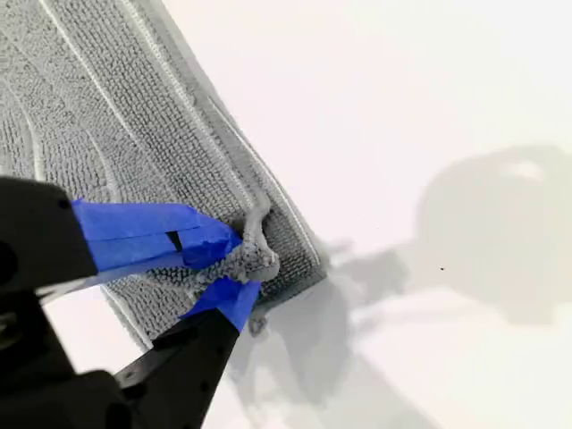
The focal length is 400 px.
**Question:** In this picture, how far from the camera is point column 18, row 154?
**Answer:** 174 mm.

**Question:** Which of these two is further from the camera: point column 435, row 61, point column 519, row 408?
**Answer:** Point column 519, row 408.

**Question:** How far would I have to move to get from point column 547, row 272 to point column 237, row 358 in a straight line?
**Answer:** 136 mm.

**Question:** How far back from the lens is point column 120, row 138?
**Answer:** 163 mm.

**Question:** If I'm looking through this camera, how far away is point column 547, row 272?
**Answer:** 136 mm.

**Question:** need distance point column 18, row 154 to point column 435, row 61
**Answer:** 170 mm.

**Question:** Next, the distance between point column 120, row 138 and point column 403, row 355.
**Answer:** 144 mm.

